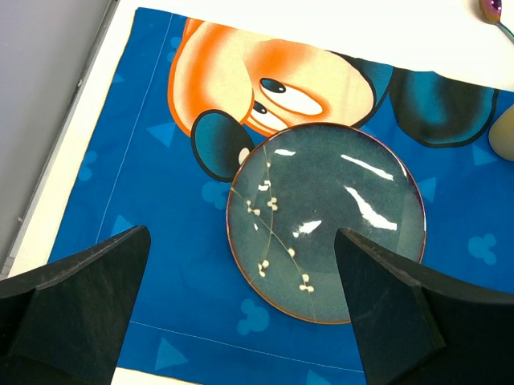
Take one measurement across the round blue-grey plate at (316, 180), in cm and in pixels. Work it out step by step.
Real size: about 21.1 cm
Edges: (248, 280), (395, 155)
Size in pixels = sqrt((395 - 248)^2 + (280 - 155)^2) = 193 px
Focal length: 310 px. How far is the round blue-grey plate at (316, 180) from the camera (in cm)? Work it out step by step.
Depth = focal length * real size / size in pixels = 310 * 21.1 / 193 = 33.9 cm
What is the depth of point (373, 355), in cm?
10.3
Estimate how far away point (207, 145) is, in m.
0.363
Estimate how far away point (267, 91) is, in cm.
38.2
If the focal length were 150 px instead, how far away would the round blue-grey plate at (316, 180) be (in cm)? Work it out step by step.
Depth = focal length * real size / size in pixels = 150 * 21.1 / 193 = 16.4 cm
